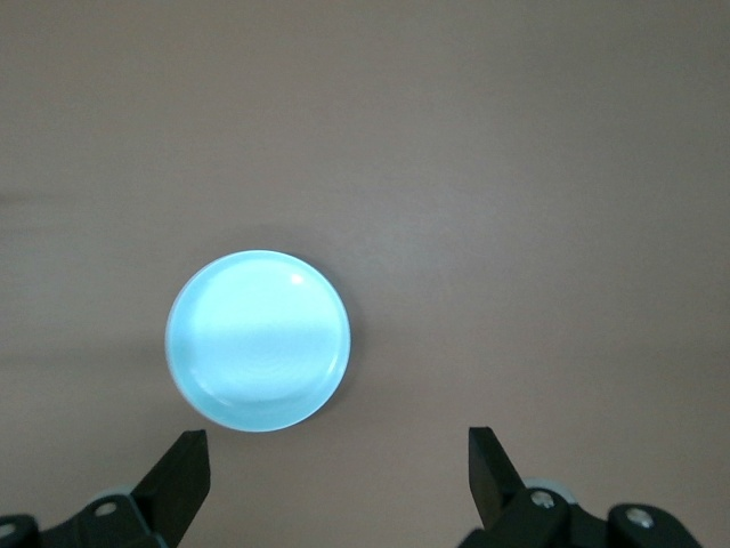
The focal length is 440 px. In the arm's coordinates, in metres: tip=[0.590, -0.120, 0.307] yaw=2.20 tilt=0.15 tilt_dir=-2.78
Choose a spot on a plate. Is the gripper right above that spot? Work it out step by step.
Plate: pixel (257, 336)
Going straight down, the gripper lands at: (343, 341)
Offset right in the picture ≈ -0.091 m
Offset up in the picture ≈ 0.007 m
Picture right, in the arm's axes = (cos(yaw), sin(yaw)) = (cos(2.20), sin(2.20)) = (-0.589, 0.808)
Picture up, in the arm's axes = (-sin(yaw), cos(yaw)) = (-0.808, -0.589)
Move = offset right × picture right + offset up × picture up = -0.091 × (-0.589, 0.808) + 0.007 × (-0.808, -0.589) = (0.048, -0.078) m
Goal = tip + move = (0.590, -0.120) + (0.048, -0.078) = (0.638, -0.198) m
Length of the move = √(0.048² + (-0.078)²) = 0.092 m
Lined up (within 0.02 m)? 0.092 ≥ 0.02, so no
